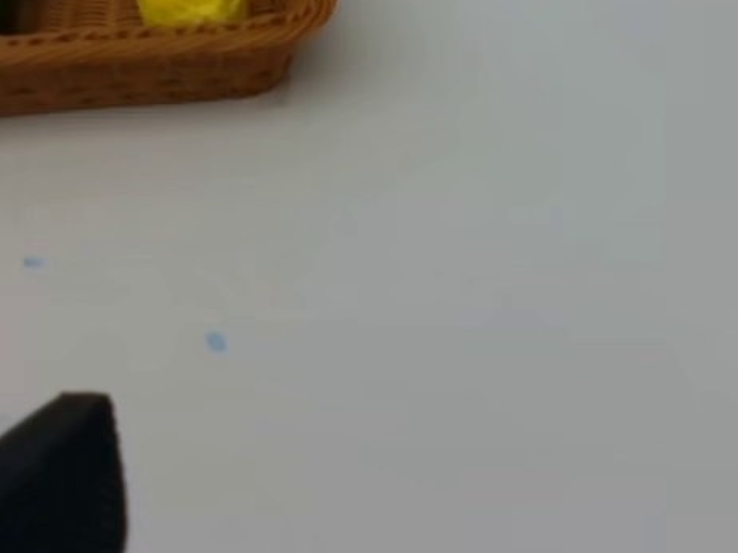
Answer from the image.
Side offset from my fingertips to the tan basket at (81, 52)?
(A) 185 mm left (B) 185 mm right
(A)

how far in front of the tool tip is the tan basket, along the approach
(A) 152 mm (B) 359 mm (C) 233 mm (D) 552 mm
(B)

